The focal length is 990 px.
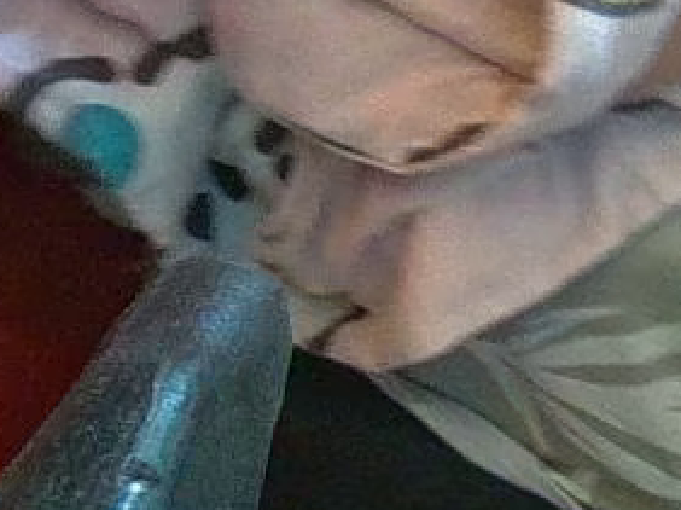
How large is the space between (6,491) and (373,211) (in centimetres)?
26.2

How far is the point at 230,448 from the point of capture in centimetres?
8.0

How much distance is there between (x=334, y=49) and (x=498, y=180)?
0.067 metres

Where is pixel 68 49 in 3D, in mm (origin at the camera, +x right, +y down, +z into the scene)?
(-86, -66, 327)

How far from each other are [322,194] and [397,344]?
5.8cm

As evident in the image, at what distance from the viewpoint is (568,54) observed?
0.896ft

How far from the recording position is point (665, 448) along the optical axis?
412 mm

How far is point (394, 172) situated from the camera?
308 mm

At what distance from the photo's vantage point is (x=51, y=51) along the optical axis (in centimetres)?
32.6

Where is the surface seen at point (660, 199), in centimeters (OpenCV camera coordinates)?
(11.4, -2.0, 33.8)

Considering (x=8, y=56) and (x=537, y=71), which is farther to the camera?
(x=8, y=56)

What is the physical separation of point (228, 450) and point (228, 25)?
257 mm

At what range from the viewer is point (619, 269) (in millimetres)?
357

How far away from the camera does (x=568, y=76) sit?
276 millimetres

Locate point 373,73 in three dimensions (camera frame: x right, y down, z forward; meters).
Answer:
(0.010, -0.056, 0.305)

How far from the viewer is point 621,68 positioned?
289 millimetres

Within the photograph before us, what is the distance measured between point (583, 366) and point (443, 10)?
168mm

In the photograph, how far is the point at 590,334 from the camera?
0.381 meters

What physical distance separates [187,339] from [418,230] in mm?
241
